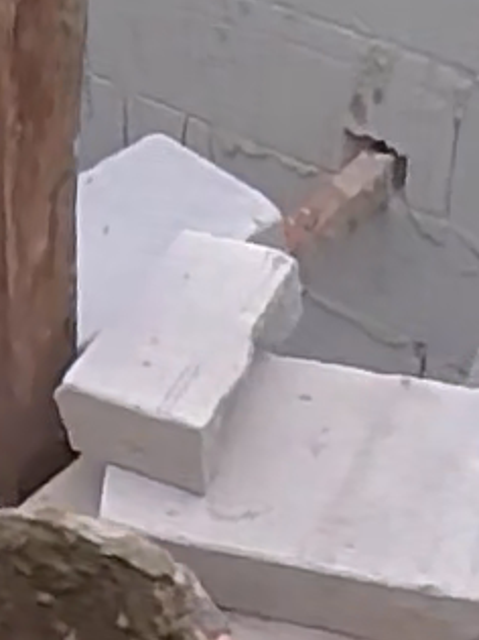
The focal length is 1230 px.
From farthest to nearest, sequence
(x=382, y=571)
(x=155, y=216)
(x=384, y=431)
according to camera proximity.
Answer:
1. (x=155, y=216)
2. (x=384, y=431)
3. (x=382, y=571)

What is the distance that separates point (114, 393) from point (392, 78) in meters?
0.684

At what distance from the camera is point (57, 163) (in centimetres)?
85.2

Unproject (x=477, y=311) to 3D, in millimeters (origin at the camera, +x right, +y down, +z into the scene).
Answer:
(284, -8, 1513)

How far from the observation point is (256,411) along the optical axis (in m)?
0.938

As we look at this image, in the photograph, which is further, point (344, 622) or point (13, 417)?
point (13, 417)

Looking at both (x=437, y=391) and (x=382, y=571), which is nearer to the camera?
(x=382, y=571)

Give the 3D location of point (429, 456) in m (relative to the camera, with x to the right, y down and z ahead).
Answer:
(0.138, 0.100, 0.911)

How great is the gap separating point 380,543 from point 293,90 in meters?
0.787

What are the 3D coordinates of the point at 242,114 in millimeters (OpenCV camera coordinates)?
(2, -261, 1603)

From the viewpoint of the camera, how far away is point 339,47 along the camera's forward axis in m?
1.434

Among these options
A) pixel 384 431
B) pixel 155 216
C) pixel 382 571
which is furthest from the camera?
pixel 155 216

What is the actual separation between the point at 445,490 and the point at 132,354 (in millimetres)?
243

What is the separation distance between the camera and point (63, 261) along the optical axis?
2.959 feet

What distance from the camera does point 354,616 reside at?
861mm

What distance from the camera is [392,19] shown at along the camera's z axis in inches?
53.79

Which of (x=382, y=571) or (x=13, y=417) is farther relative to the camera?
(x=13, y=417)

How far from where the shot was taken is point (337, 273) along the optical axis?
161.7 centimetres

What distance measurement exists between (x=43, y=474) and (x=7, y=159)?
273 millimetres

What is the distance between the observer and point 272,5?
1466mm

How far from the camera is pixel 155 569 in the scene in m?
0.722

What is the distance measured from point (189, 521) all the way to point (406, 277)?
75.1cm

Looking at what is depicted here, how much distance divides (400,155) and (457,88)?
12.0cm
